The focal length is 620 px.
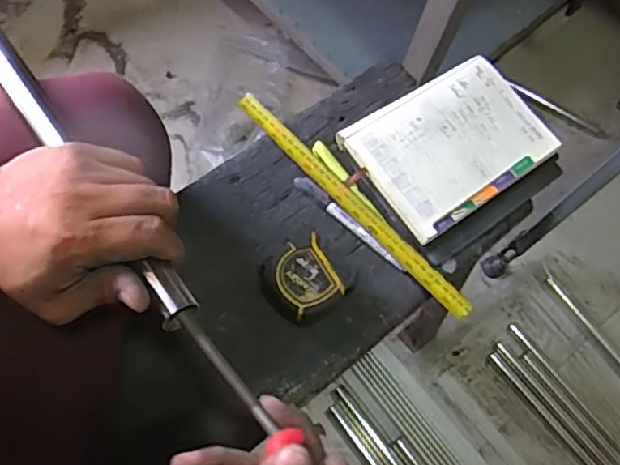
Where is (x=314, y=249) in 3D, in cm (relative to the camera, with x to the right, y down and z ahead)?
(0.4, 1.6, 58.7)

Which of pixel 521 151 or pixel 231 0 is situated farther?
pixel 231 0

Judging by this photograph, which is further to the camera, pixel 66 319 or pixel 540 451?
pixel 540 451

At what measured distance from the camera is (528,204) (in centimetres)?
68.4

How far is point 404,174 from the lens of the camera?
651mm

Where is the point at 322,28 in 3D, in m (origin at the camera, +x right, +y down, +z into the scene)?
(0.020, -0.340, 1.036)

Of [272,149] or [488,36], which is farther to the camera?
[488,36]

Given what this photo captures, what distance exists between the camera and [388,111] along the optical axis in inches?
26.77

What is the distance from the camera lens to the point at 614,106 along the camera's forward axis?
1.19m

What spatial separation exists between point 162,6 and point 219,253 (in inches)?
30.22

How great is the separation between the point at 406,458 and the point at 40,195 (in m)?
0.74

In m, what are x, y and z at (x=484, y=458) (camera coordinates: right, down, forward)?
(0.269, 0.349, 0.959)

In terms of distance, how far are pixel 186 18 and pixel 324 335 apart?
829 millimetres

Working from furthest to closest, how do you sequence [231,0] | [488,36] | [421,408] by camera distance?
[231,0] > [488,36] > [421,408]

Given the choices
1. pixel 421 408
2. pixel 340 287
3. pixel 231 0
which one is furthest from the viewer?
pixel 231 0

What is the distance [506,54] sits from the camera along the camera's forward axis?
1202 millimetres

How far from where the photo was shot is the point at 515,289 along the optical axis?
3.499 feet

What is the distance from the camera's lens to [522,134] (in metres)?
0.69

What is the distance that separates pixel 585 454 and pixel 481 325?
0.25 metres

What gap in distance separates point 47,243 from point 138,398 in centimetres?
24.2

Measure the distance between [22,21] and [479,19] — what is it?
0.84 meters

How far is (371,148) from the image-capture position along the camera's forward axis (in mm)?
654

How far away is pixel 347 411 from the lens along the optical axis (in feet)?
3.17
